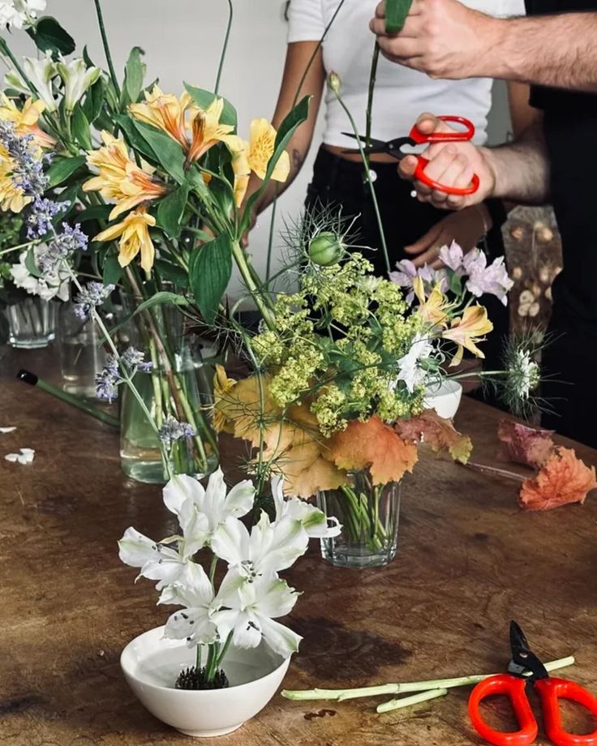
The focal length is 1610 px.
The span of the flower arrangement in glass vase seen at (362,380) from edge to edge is 0.28 metres.
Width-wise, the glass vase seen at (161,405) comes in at 0.10 metres.
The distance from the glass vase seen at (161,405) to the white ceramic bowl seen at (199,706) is 0.53 metres.
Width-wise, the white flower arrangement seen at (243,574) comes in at 0.17 metres.
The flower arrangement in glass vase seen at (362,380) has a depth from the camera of 1.47 metres.
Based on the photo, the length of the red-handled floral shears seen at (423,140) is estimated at 0.19 metres.
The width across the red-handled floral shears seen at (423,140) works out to 0.09 metres.
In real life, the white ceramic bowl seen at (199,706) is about 0.12 metres long.
